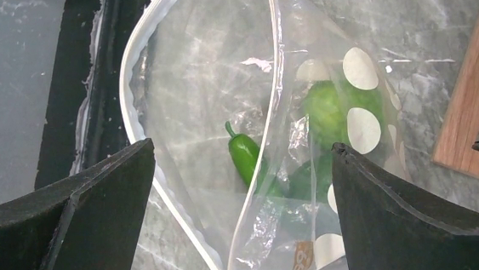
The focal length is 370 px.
Measured at the fingertips, my distance to the green pepper at pixel [243, 148] is 18.9 cm.
Straight-line range from the fingertips to the bag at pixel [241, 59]: 26.2 cm.
